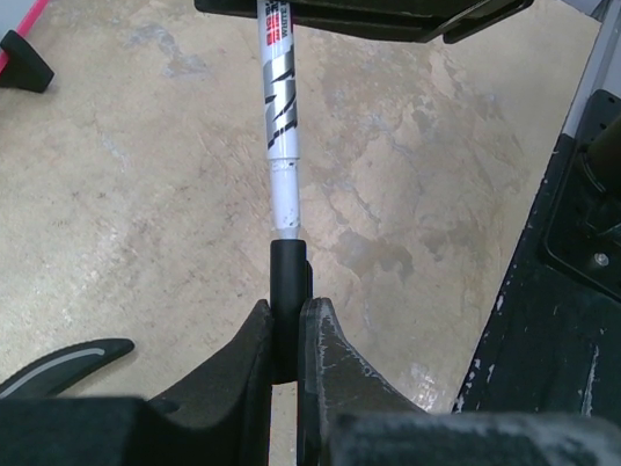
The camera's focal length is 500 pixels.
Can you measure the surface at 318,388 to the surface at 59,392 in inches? Approximately 6.8 inches
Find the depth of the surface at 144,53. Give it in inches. Approximately 12.9 inches
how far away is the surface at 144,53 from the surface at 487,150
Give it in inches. Approximately 9.7 inches
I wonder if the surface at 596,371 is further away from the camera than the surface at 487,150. No
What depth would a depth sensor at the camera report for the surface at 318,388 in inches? Approximately 3.3 inches
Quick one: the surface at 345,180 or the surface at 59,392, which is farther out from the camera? The surface at 345,180
